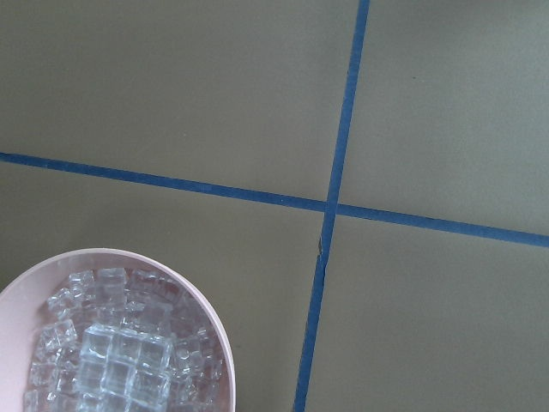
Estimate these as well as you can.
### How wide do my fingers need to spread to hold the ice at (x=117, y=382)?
2.3 centimetres

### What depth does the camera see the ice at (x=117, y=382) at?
31.5 centimetres

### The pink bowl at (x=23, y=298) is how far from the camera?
31.0 centimetres

